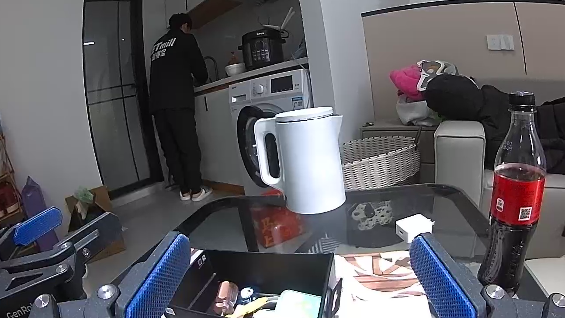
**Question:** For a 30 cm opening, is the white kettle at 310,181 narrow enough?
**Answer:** yes

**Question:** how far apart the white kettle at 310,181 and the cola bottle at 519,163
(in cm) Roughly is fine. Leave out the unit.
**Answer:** 43

